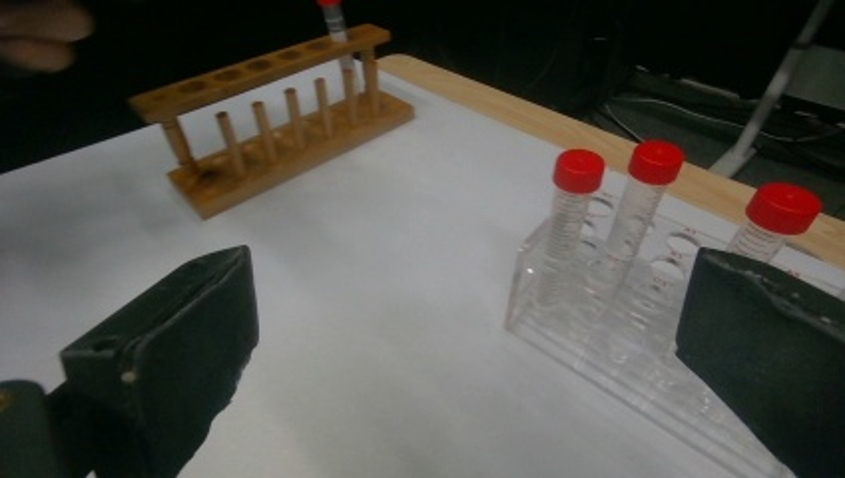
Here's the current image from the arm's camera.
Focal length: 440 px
Is the red-capped test tube at [784, 208] farther from the right or left edge of the photo?

Left

To photograph it on a seamless paper sweep, which of the red screw cap at [656, 164] or the wooden rack at [218, 180] would need the shorter sheet?

The red screw cap

Would the wooden rack at [218, 180] fit inside a box that only just holds the red screw cap at [656, 164]?

No

Sorting detections by x descending, would the wooden rack at [218, 180] come after or before an object sitting exactly at the image centre?

After

Numbering the items starting from the image's right edge, which gets number 1, the red screw cap at [656, 164] or the red-capped test tube at [784, 208]?

The red-capped test tube

